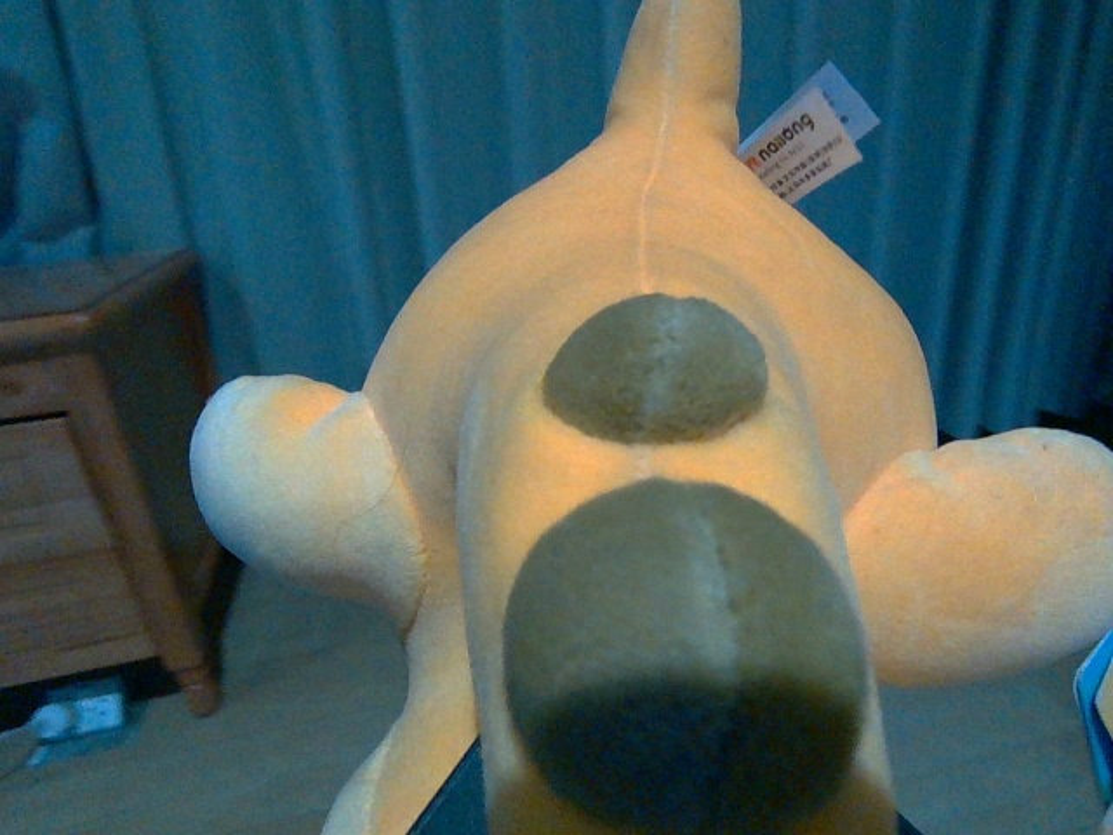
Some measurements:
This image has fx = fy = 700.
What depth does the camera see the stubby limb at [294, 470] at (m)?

0.12 m

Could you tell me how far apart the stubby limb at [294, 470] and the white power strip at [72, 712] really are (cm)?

94 cm

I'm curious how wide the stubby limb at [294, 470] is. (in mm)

37 mm

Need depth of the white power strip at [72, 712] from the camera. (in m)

0.82 m

